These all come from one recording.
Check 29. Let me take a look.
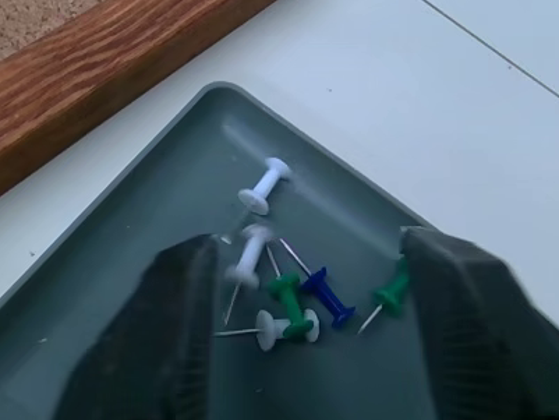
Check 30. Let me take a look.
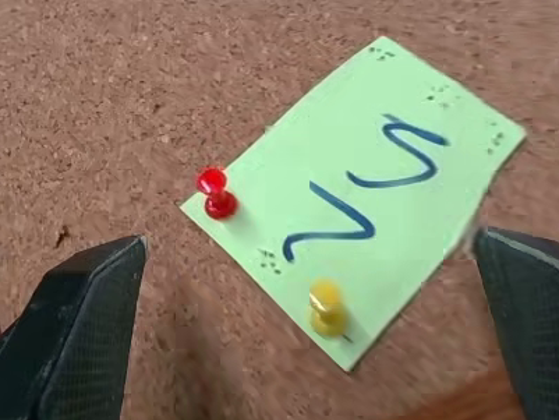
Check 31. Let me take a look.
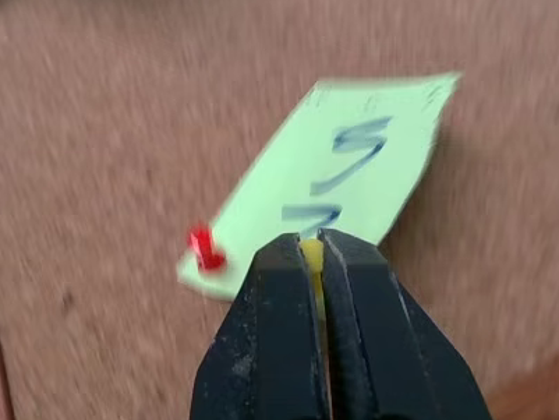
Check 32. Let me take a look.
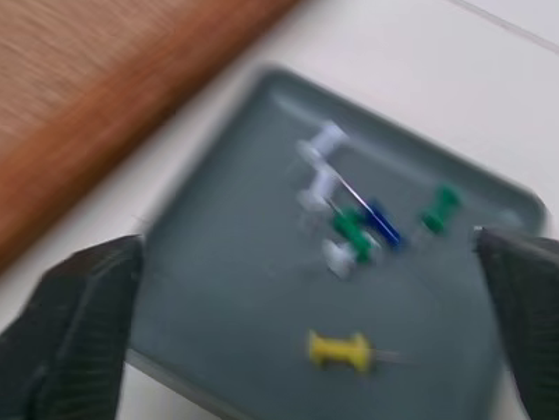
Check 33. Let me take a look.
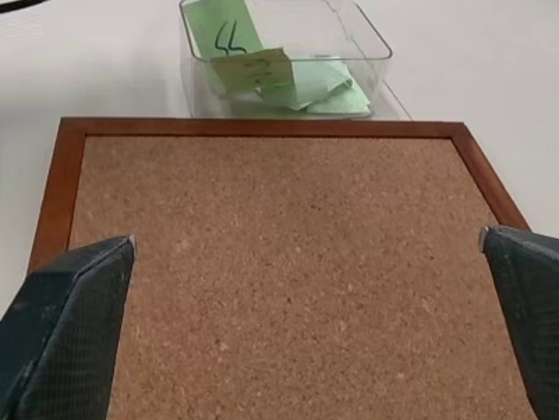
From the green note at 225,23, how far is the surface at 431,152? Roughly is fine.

Roughly 18 centimetres.

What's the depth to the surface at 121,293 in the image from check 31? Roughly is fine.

14 centimetres or so.

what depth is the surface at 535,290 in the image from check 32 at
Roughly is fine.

Somewhere near 8 centimetres.

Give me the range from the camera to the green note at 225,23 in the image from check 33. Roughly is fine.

Roughly 40 centimetres.

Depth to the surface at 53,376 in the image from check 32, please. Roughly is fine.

Looks like 6 centimetres.

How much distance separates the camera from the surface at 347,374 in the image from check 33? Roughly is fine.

Depth: 26 centimetres.

